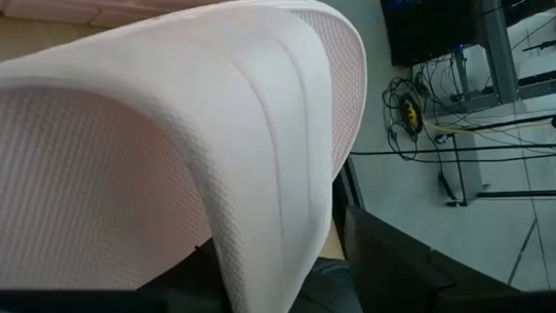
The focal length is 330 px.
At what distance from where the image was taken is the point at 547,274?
3362 mm

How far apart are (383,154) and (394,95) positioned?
420 mm

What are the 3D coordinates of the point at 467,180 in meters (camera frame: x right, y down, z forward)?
(1.352, 0.170, 2.408)

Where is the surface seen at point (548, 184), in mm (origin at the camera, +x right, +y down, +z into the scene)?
(2118, 218, 2647)

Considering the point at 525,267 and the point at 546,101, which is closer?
the point at 546,101

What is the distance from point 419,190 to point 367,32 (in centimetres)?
105.2

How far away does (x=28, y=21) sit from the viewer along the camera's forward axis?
0.139 meters

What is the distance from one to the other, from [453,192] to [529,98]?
74.7 centimetres

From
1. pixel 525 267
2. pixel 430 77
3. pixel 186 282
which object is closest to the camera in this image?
pixel 186 282

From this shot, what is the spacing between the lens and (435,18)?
198.5cm

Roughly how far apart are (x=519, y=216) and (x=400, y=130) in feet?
7.068

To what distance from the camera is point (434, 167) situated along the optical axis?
2.382 metres

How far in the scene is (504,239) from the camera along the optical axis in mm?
3055

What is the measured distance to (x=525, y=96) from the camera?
6.554 ft

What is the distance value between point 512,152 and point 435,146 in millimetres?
618

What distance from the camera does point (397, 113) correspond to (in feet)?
6.960

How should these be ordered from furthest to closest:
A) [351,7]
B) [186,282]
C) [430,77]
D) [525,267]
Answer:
[525,267] → [430,77] → [351,7] → [186,282]

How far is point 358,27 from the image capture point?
1.940 meters

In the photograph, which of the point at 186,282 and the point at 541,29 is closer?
the point at 186,282

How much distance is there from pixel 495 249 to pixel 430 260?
3.475 metres

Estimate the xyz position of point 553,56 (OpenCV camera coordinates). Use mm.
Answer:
(1572, -568, 1947)

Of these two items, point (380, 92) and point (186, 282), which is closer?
point (186, 282)

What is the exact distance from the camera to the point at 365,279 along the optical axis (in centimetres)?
8.7
